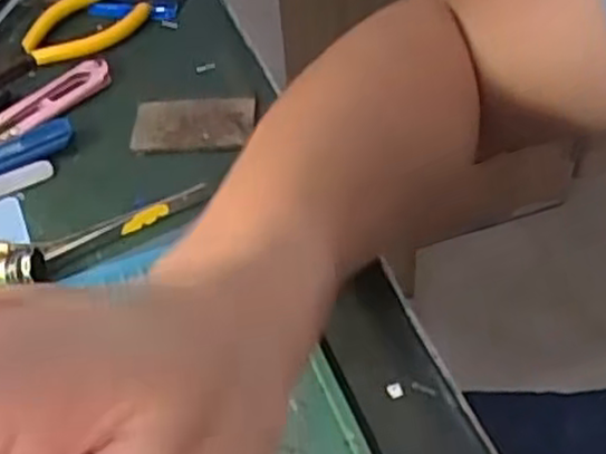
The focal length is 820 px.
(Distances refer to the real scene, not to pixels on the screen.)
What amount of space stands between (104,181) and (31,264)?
0.07m

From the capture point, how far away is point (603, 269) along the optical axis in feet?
4.08

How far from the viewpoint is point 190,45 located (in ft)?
1.51

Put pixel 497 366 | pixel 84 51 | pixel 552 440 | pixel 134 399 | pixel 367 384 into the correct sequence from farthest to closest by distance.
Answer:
pixel 497 366 → pixel 552 440 → pixel 84 51 → pixel 367 384 → pixel 134 399

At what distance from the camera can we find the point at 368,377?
0.30 metres

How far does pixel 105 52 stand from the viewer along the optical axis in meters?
0.45

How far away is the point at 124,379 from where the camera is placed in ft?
0.47

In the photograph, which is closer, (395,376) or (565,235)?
(395,376)

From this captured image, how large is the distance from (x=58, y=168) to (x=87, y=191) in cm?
2.0

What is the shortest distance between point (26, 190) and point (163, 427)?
271 millimetres

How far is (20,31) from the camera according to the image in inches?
18.70

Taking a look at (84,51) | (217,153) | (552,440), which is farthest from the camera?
(552,440)

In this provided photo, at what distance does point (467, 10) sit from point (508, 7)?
0.02 m

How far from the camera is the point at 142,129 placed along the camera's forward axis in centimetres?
40.7

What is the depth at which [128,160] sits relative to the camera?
15.66 inches

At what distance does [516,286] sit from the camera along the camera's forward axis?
4.173ft

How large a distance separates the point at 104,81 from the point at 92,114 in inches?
0.81

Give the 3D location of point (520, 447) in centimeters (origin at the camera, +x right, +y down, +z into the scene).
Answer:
(14.8, 15.0, 56.0)

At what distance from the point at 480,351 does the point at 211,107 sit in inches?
35.53

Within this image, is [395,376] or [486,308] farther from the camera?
[486,308]

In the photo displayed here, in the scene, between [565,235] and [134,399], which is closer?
[134,399]

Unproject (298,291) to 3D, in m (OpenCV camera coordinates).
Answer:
(-0.001, 0.016, 0.210)

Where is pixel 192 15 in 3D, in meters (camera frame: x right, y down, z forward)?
(-0.064, -0.124, 0.478)
